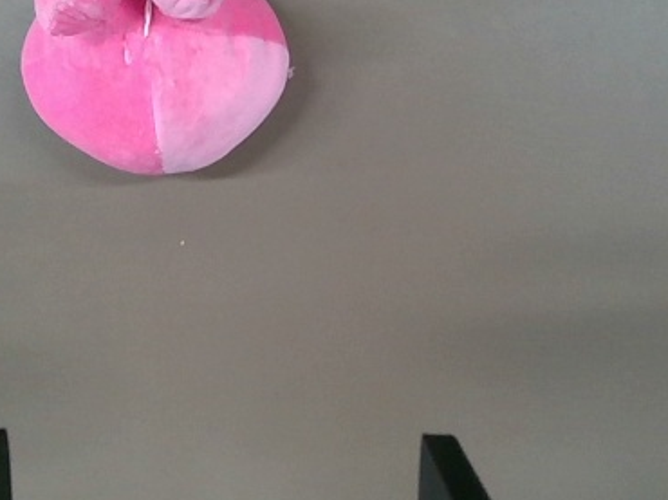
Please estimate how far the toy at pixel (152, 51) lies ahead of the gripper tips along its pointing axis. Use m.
About 0.279 metres, forward only.
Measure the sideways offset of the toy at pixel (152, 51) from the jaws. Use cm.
Roughly 5.7 centimetres left.
